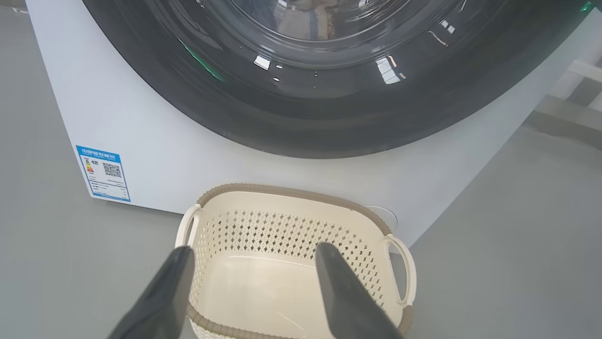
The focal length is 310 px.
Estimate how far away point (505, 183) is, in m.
0.812
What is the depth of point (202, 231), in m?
0.423
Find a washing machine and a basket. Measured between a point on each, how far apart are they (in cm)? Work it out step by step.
Washing machine: at (345, 88), depth ≈ 31.7 cm
Basket: at (253, 226), depth ≈ 48.8 cm
Gap in the image plane ≈ 18.8 cm
Depth gap = 48.8 − 31.7 = 17.1 cm
Total distance = √(gap in the image plane² + depth gap²) = √(18.8² + 17.1²) = 25.4 cm
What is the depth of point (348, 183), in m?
0.443
